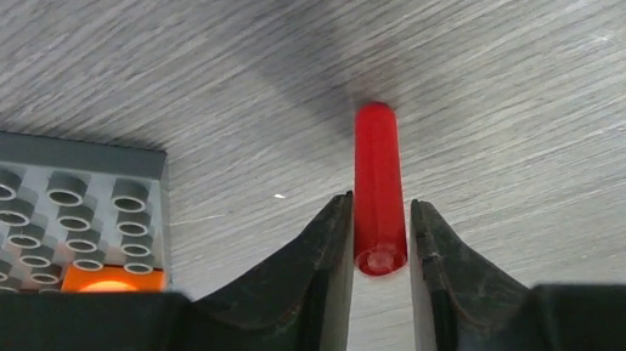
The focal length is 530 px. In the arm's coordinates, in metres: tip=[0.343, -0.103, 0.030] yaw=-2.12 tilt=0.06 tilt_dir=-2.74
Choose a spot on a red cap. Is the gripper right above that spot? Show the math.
Red cap: at (377, 151)
Where the gripper would land: (377, 162)
Error right in the image ≈ -0.001 m
Error up in the image ≈ 0.028 m
Image right, in the arm's axes = (cos(yaw), sin(yaw)) = (cos(-2.12), sin(-2.12)) = (-0.522, -0.853)
Image up, in the arm's axes = (-sin(yaw), cos(yaw)) = (0.853, -0.522)
Move = error right × image right + error up × image up = -0.001 × (-0.522, -0.853) + 0.028 × (0.853, -0.522) = (0.024, -0.014) m
Target = tip + move = (0.343, -0.103) + (0.024, -0.014) = (0.367, -0.117) m
Distance to move = √(0.024² + (-0.014)²) = 0.028 m
Lined up (within 0.02 m)? 0.028 ≥ 0.02, so no
